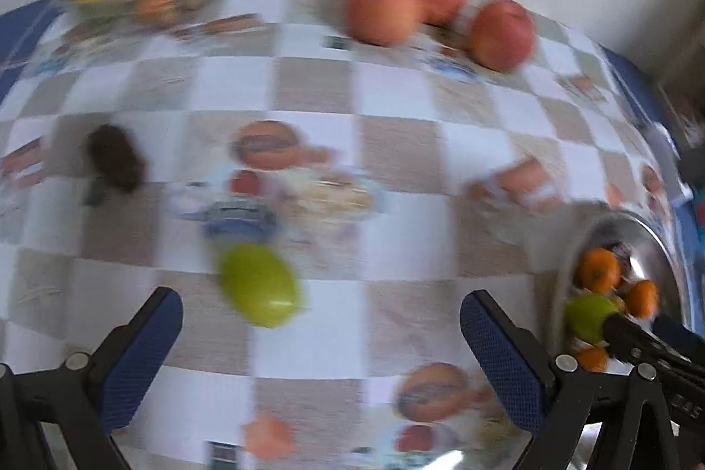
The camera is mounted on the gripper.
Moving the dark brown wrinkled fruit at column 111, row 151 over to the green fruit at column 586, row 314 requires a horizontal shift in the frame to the right.
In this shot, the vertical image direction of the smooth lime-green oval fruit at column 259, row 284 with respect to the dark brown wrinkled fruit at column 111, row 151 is down.
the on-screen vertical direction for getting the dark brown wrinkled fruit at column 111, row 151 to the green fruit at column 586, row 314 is down
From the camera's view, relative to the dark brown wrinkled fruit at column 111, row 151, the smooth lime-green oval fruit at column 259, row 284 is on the right.
